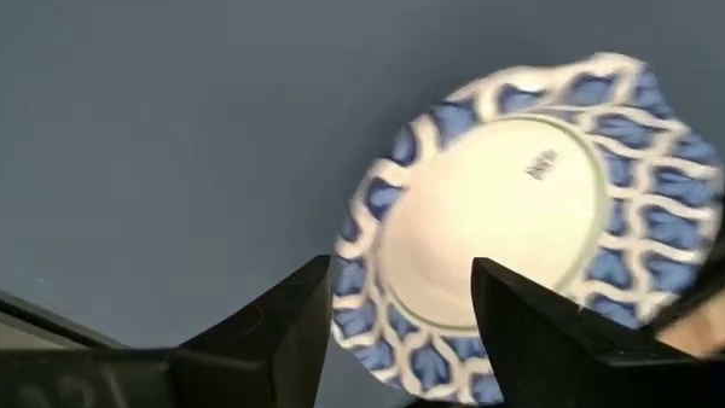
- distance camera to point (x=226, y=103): 171 millimetres
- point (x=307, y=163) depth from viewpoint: 191 millimetres
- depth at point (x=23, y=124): 159 millimetres
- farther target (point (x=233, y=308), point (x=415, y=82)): point (x=233, y=308)
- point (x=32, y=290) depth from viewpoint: 195 millimetres
